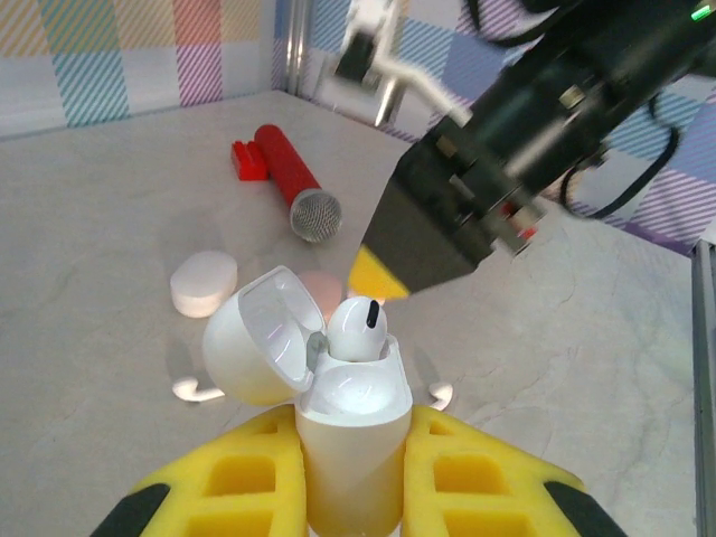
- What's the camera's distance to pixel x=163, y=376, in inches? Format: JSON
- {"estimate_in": 11.1}
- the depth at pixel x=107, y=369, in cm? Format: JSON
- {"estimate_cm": 27.9}
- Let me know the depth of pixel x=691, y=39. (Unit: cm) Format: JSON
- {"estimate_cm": 17.8}
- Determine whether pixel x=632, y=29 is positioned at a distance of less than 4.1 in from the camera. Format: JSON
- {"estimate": false}
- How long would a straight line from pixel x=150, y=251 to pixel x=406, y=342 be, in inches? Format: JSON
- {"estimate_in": 9.1}
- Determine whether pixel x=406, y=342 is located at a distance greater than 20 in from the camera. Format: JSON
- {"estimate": false}
